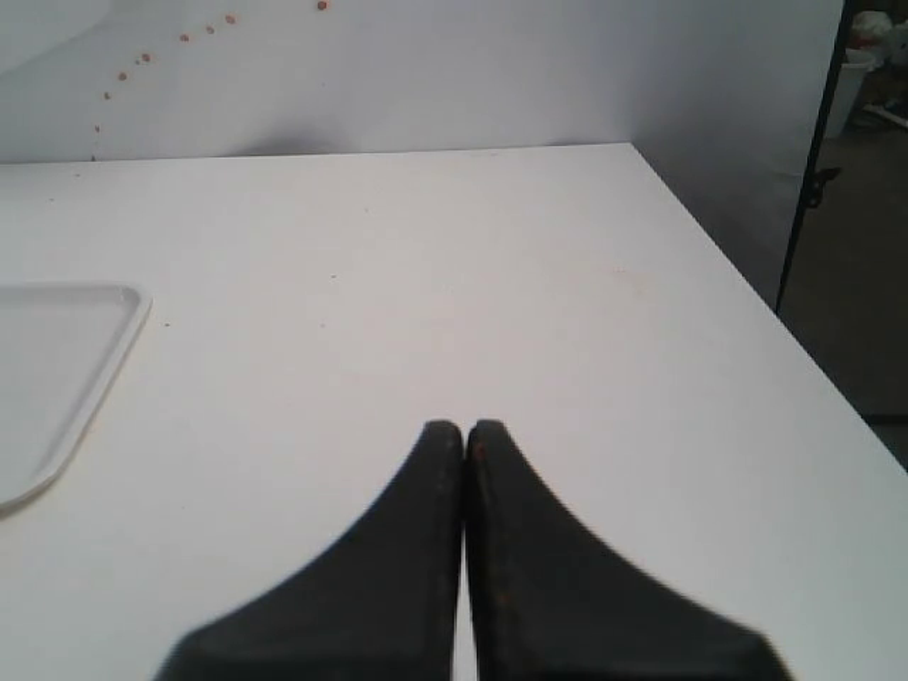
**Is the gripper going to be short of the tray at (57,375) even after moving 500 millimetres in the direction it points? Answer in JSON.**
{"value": false}

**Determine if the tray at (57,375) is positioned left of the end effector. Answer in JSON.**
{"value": true}

